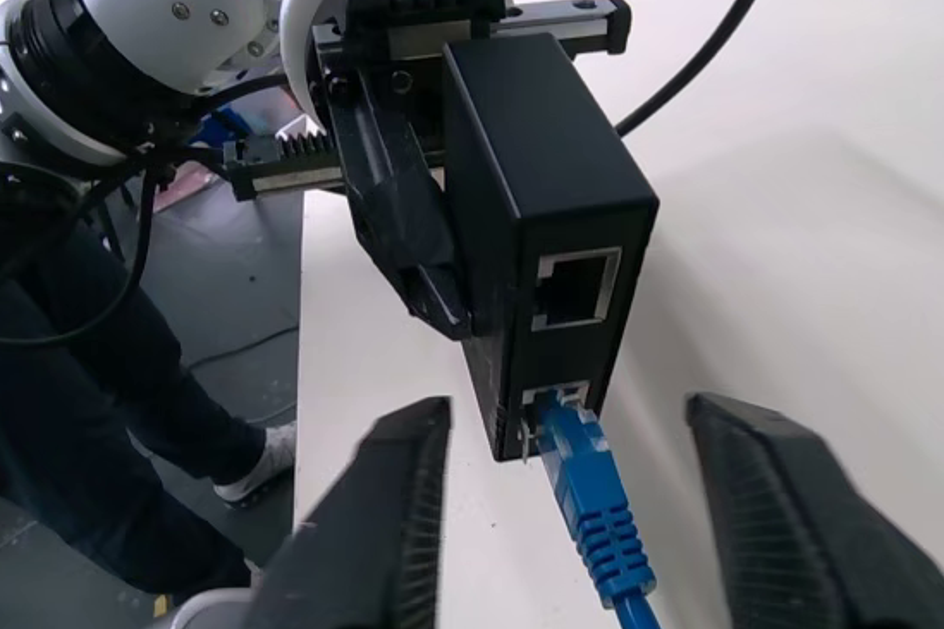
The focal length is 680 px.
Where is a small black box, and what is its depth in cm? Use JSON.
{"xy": [554, 205], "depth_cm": 9.0}
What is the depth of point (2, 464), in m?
0.73
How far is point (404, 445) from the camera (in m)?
0.08
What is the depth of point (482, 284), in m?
0.11
